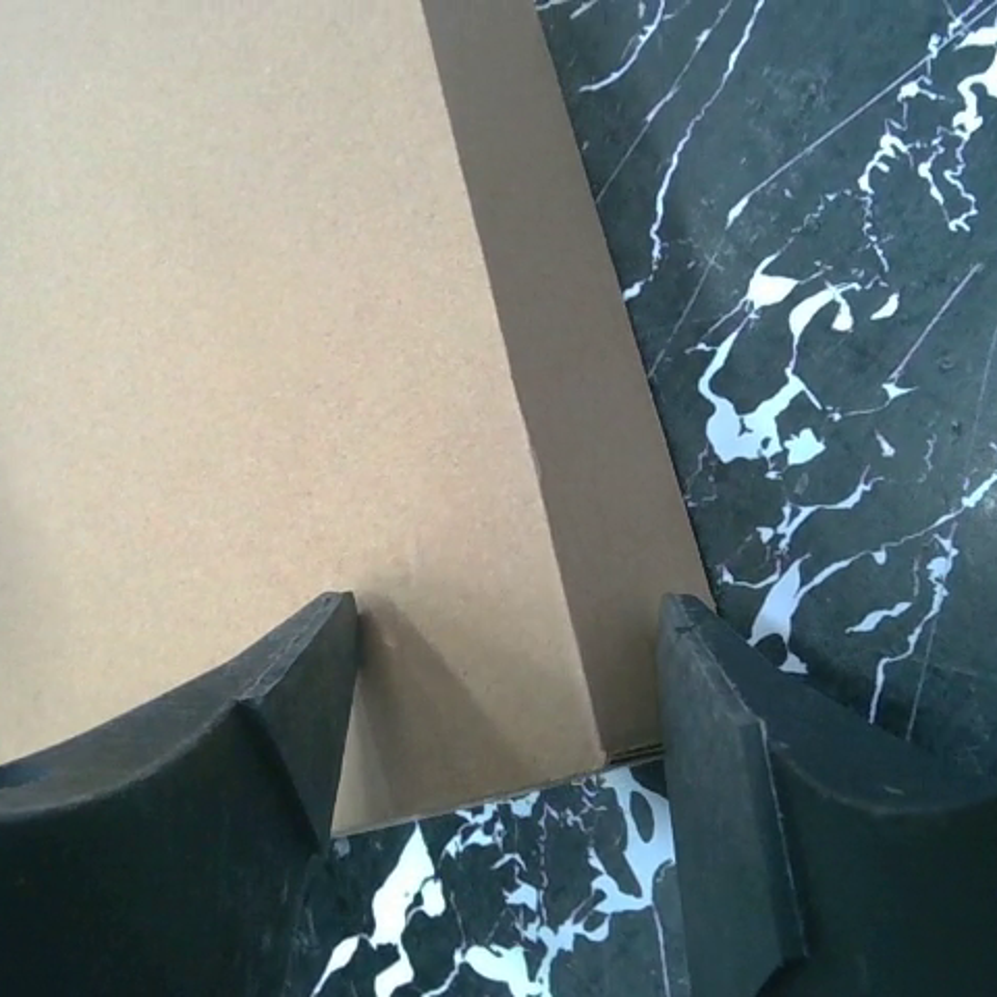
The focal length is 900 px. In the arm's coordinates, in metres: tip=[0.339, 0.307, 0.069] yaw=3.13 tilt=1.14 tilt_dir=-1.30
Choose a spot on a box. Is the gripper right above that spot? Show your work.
Box: at (277, 389)
Spot straight below the gripper: (504, 614)
Error right in the picture ~ -0.046 m
Error up in the picture ~ 0.044 m
Picture right, in the arm's axes = (cos(yaw), sin(yaw)) = (cos(3.13), sin(3.13)) = (-1.000, 0.012)
Picture up, in the arm's axes = (-sin(yaw), cos(yaw)) = (-0.012, -1.000)
Move = error right * picture right + error up * picture up = -0.046 * (-1.000, 0.012) + 0.044 * (-0.012, -1.000) = (0.045, -0.045) m
New position = tip + move = (0.339, 0.307) + (0.045, -0.045) = (0.384, 0.262) m
Length of the move = sqrt(0.045**2 + (-0.045)**2) = 0.064 m
Lined up (within 0.02 m)? 0.064 >= 0.02, so no
